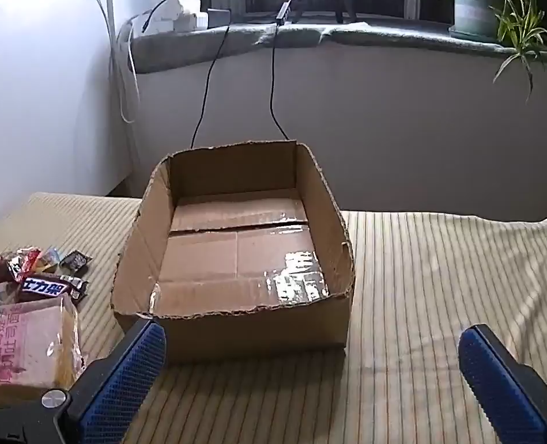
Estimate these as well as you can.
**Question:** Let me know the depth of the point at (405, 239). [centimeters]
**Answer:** 35.1 cm

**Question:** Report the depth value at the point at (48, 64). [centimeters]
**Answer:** 51.0 cm

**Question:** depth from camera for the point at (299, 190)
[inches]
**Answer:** 16.9 in

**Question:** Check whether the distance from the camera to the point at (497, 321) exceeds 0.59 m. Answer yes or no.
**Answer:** no

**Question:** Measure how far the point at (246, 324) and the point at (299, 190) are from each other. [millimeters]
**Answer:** 242 mm

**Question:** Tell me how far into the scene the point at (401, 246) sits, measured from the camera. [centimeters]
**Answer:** 34.4 cm

